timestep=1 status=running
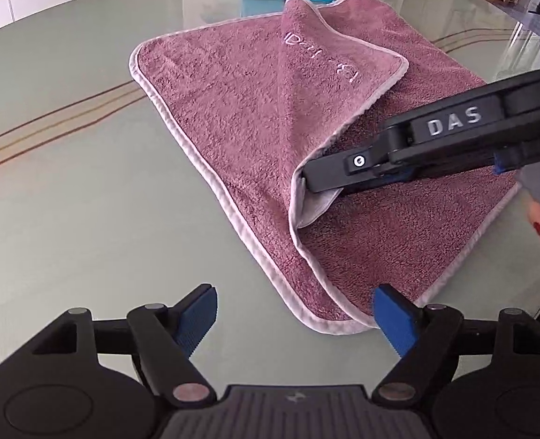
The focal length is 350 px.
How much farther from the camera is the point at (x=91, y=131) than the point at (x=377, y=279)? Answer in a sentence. The depth offset of the point at (x=91, y=131) relative to the point at (x=377, y=279) is 6.3 cm.
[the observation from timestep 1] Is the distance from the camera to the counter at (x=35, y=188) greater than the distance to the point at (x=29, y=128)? no
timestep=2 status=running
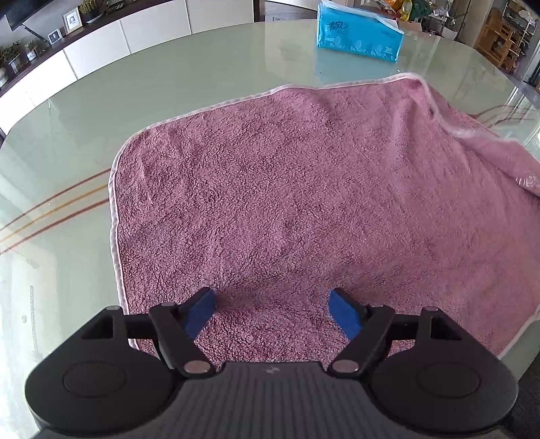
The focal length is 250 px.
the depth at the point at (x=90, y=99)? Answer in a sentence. The distance between the camera and the point at (x=90, y=99) comes out to 30.2 cm.
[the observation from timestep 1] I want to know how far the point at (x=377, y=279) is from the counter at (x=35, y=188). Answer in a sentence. The distance from the point at (x=377, y=279) to the counter at (x=35, y=188) is 27.0 cm.
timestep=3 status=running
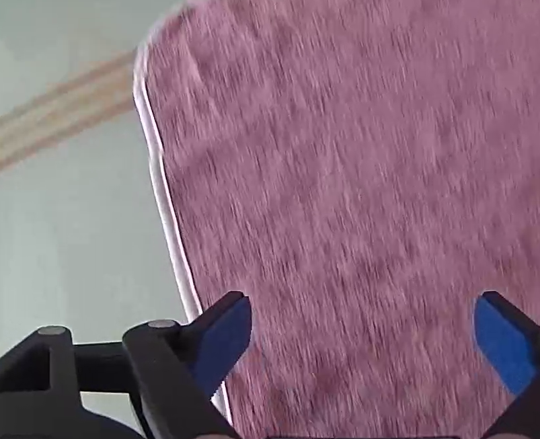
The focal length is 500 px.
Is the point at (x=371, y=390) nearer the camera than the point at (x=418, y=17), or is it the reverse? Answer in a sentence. Of the two, the point at (x=371, y=390) and the point at (x=418, y=17), the one nearest the camera is the point at (x=371, y=390).
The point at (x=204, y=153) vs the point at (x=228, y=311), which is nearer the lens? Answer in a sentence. Of the two, the point at (x=204, y=153) and the point at (x=228, y=311), the one nearest the camera is the point at (x=228, y=311).
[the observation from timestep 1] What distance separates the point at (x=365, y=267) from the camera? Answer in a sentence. From the lens, the point at (x=365, y=267) is about 22.3 cm away.
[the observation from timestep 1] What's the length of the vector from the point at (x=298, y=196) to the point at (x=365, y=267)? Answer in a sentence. Measured in 3D, the distance from the point at (x=298, y=196) to the point at (x=365, y=267) is 6.3 cm.
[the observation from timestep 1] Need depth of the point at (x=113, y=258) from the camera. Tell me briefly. The camera depth at the point at (x=113, y=258) is 21.6 cm.
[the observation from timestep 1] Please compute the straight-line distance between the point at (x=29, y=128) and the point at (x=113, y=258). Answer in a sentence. In the real scene, the point at (x=29, y=128) and the point at (x=113, y=258) are separated by 18.5 cm, point to point.
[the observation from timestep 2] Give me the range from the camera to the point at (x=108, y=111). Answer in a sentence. The distance between the lens and the point at (x=108, y=111) is 27.7 cm.
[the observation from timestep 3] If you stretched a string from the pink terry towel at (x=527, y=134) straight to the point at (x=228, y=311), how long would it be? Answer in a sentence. The 3D distance between the pink terry towel at (x=527, y=134) and the point at (x=228, y=311) comes to 14.5 cm.
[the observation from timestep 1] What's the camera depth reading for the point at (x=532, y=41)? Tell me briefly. The point at (x=532, y=41) is at a depth of 62.3 cm.
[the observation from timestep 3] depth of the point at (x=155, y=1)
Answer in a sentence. The point at (x=155, y=1) lies at roughly 28.7 cm from the camera.
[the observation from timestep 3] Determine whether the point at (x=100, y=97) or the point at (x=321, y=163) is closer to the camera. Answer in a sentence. In the depth comparison of the point at (x=100, y=97) and the point at (x=321, y=163), the closer one is the point at (x=321, y=163).
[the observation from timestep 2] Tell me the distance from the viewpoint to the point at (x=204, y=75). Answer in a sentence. The point at (x=204, y=75) appears at a camera distance of 29.4 cm.
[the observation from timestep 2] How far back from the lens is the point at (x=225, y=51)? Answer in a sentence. The point at (x=225, y=51) has a depth from the camera of 32.8 cm.
